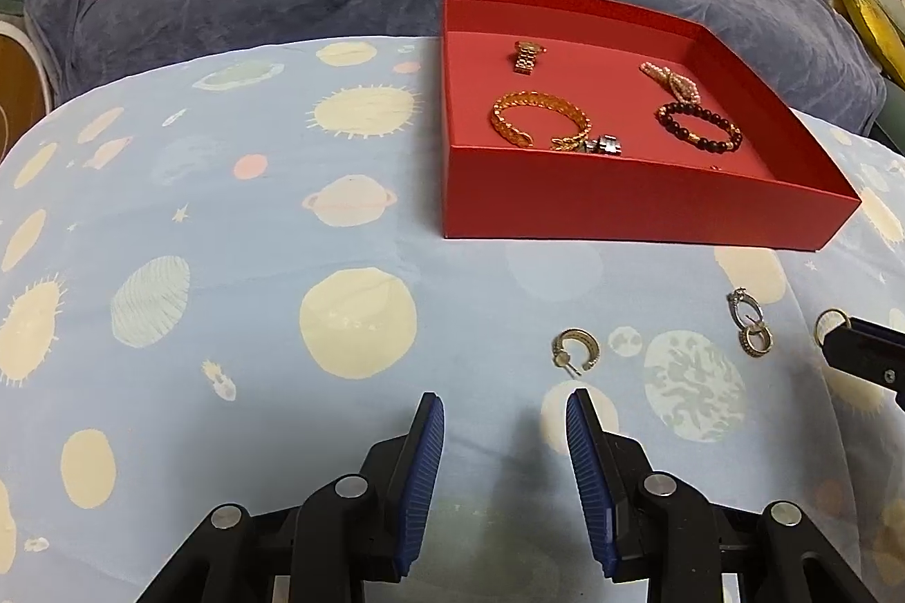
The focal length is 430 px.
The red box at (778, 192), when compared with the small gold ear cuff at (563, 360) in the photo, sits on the right.
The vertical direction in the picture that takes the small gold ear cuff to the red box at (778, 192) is up.
